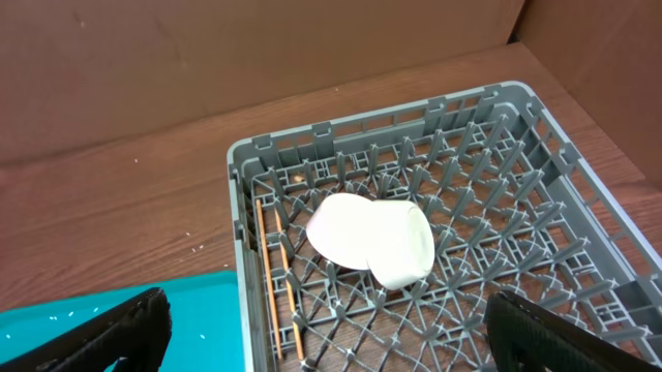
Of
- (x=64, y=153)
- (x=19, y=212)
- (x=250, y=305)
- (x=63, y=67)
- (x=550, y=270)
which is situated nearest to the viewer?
(x=250, y=305)

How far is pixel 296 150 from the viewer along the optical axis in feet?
1.80

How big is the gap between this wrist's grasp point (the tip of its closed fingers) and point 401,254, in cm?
31.3

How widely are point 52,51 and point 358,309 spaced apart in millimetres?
594

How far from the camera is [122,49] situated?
1.726 ft

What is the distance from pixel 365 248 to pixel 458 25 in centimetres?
50.6

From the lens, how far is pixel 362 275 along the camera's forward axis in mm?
484

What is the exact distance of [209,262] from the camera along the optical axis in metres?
0.53

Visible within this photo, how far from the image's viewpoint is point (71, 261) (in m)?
0.55

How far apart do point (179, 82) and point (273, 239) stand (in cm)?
33.7

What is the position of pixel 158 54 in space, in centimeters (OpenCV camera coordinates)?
(-27.9, -21.5, 54.9)

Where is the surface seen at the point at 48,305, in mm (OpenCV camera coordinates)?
(-422, 183, 501)

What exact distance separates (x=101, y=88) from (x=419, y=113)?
55.2 centimetres

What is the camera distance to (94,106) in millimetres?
602

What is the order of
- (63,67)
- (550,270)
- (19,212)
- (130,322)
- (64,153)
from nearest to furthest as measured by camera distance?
(130,322)
(550,270)
(63,67)
(19,212)
(64,153)

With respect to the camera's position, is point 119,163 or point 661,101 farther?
point 119,163

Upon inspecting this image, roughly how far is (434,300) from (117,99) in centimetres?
62.9

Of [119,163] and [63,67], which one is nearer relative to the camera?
[63,67]

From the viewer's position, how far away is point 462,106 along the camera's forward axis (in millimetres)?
553

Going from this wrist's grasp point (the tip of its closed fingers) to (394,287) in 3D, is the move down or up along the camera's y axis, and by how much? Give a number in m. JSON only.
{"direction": "down", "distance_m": 0.090}

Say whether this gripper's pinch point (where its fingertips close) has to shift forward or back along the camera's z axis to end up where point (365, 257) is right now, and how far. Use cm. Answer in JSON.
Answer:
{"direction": "forward", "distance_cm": 31.4}

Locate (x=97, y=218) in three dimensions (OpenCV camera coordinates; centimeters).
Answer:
(-40.7, 6.0, 58.8)

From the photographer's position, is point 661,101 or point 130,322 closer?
point 130,322

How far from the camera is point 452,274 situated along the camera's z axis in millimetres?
474

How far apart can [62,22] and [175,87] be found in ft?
0.58

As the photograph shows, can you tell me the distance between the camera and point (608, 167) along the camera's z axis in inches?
21.78

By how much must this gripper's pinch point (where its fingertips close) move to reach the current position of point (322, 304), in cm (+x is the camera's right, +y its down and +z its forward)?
(-0.8, 13.4, 37.8)
